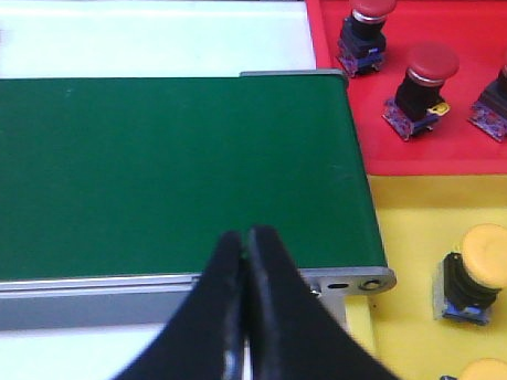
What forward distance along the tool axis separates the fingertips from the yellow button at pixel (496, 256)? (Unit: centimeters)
15.7
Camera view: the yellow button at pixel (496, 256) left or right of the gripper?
right
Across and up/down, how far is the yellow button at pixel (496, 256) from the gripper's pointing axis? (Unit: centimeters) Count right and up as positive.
(13.3, -10.2)
